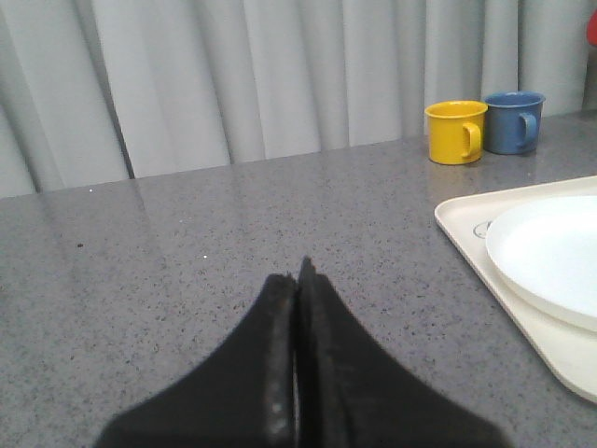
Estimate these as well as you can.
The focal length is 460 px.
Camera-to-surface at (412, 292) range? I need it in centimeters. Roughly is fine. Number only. 37
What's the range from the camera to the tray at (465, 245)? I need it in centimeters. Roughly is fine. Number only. 42
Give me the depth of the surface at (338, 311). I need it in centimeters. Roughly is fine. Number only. 9
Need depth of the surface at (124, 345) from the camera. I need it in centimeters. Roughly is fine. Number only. 36
